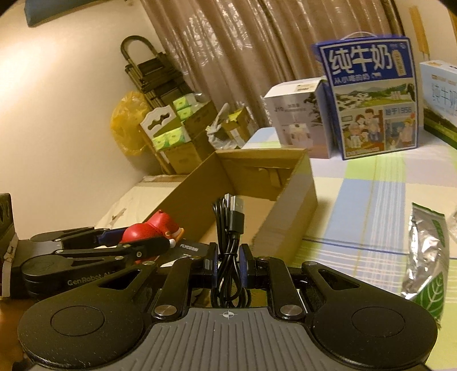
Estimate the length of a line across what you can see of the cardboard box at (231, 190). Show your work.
Real size ≈ 25.8 cm
Edges: (184, 179), (314, 211)
Apparent size = √((314 − 184)² + (211 − 179)²) = 134 px
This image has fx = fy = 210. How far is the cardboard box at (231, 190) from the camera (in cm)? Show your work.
Distance from the camera = focal length × real size ÷ apparent size = 210 × 25.8 ÷ 134 = 40.4 cm
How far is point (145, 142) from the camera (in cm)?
148.4
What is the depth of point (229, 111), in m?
1.259
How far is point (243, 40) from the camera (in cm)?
125.7
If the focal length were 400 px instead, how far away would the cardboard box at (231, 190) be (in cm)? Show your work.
Distance from the camera = focal length × real size ÷ apparent size = 400 × 25.8 ÷ 134 = 77.0 cm
